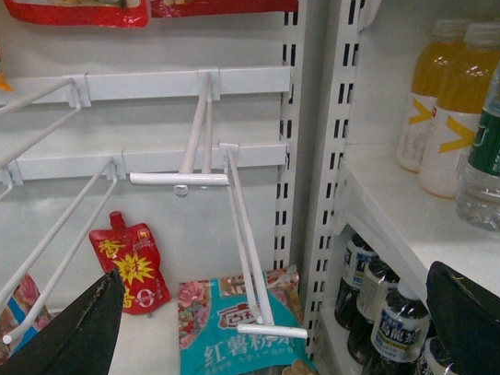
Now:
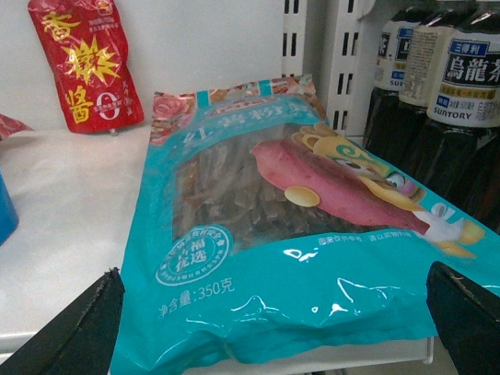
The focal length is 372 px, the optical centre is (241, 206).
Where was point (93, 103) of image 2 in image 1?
[135, 297]
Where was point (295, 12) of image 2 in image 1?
[283, 223]
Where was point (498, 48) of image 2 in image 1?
[409, 327]
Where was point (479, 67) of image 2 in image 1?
[398, 333]
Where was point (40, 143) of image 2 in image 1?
hidden
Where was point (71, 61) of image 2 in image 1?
[119, 270]
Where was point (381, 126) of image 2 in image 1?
[346, 309]
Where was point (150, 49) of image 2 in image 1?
[176, 255]
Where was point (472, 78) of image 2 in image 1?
[395, 337]
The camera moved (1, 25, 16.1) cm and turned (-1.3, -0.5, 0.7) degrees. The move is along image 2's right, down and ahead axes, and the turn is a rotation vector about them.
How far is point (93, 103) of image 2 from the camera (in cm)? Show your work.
Match in image 1: (135, 297)
Lens distortion: small
Without the rotation = (135, 297) rotated by (1.3, 0.5, -0.7) degrees = (140, 289)
Disparity in y = 289 - 103 = 186 px
Pixels from centre = 289 - 206 = 83 px
Depth = (focal length * move down - pixels from centre * move ahead) / disparity = (372 * 25 - 83 * 16.1) / 186 = (9300 - 1336.3) / 186 = 7963.7 / 186 = 42.8 cm
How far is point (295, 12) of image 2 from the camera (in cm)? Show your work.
Match in image 1: (283, 223)
Lens distortion: small
Without the rotation = (283, 223) rotated by (1.3, 0.5, -0.7) degrees = (286, 214)
Disparity in y = 214 - 12 = 202 px
Pixels from centre = 214 - 206 = 8 px
Depth = (focal length * move down - pixels from centre * move ahead) / disparity = (372 * 25 - 8 * 16.1) / 202 = (9300 - 128.8) / 202 = 9171.2 / 202 = 45.4 cm
